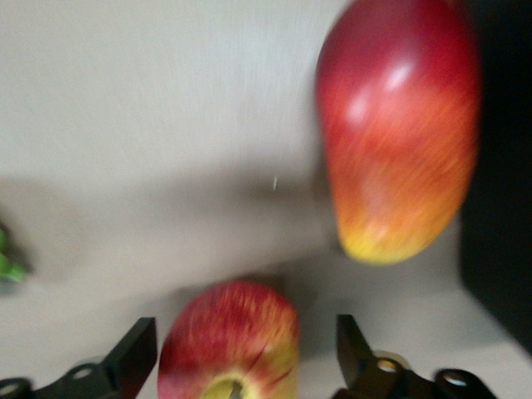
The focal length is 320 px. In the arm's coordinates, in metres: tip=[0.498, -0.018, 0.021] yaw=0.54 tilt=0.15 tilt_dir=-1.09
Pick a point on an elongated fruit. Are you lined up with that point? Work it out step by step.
Elongated fruit: at (398, 125)
Spot straight below the gripper: (248, 324)
Offset right in the image ~ 0.059 m
Offset up in the image ~ 0.099 m
Image right, in the arm's axes = (cos(yaw), sin(yaw)) = (cos(0.54), sin(0.54)) = (0.858, 0.514)
Image up, in the arm's axes = (-sin(yaw), cos(yaw)) = (-0.514, 0.858)
Move = offset right * image right + offset up * image up = 0.059 * (0.858, 0.514) + 0.099 * (-0.514, 0.858) = (0.000, 0.115) m
Goal = tip + move = (0.498, -0.018) + (0.000, 0.115) = (0.498, 0.097) m
Length of the move = sqrt(0.000**2 + 0.115**2) = 0.115 m
Lined up (within 0.02 m)? 0.115 >= 0.02, so no
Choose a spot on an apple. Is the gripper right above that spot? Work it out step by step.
Apple: at (229, 341)
Spot straight below the gripper: (248, 324)
Offset right in the image ~ -0.007 m
Offset up in the image ~ 0.009 m (measured parallel to the ground, though from here the point appears below the landing spot)
Image right, in the arm's axes = (cos(yaw), sin(yaw)) = (cos(0.54), sin(0.54)) = (0.858, 0.514)
Image up, in the arm's axes = (-sin(yaw), cos(yaw)) = (-0.514, 0.858)
Move = offset right * image right + offset up * image up = -0.007 * (0.858, 0.514) + 0.009 * (-0.514, 0.858) = (-0.011, 0.004) m
Goal = tip + move = (0.498, -0.018) + (-0.011, 0.004) = (0.487, -0.014) m
Length of the move = sqrt((-0.011)**2 + 0.004**2) = 0.012 m
Lined up (within 0.02 m)? 0.012 < 0.02, so yes
